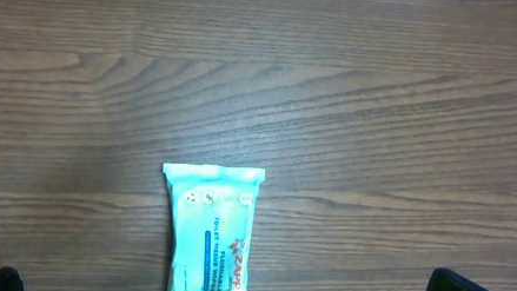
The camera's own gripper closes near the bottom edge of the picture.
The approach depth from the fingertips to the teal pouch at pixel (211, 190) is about 20.8 cm.
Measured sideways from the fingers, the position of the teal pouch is 0.6 cm left.
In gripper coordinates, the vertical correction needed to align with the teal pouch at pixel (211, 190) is 9.8 cm down.
